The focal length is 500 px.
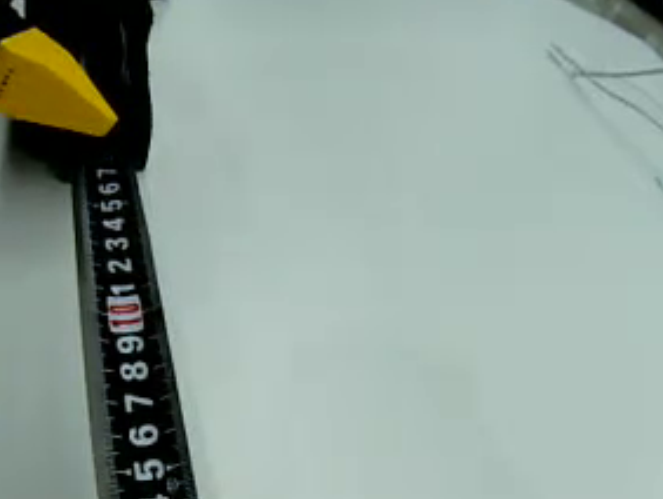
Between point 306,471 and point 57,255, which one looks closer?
point 306,471

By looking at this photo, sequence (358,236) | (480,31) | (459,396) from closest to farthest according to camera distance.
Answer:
(459,396)
(358,236)
(480,31)

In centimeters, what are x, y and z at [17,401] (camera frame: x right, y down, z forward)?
(-9.3, 4.3, 12.3)

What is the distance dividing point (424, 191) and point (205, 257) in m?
0.100

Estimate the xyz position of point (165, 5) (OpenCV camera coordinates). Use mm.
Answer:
(-102, -181, 316)

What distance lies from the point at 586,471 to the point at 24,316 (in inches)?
8.24

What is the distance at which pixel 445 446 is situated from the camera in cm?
14.8

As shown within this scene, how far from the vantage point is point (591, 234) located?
23.8 cm

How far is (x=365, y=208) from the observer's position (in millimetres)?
201

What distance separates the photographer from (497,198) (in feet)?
0.749

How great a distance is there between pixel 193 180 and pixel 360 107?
101mm

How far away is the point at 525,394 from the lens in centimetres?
16.8

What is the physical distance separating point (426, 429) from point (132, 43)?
0.178 metres

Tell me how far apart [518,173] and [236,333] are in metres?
0.174

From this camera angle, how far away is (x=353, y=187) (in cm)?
20.8

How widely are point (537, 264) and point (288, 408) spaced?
132 millimetres

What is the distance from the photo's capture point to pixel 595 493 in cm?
15.3

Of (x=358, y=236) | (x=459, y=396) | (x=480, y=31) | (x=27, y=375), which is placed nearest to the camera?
(x=27, y=375)

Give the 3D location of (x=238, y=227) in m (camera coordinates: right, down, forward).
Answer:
(-0.034, -0.008, 0.182)

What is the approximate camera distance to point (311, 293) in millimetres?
170

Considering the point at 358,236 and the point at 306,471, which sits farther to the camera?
the point at 358,236

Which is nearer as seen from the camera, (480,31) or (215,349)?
(215,349)

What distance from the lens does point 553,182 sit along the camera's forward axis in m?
0.254
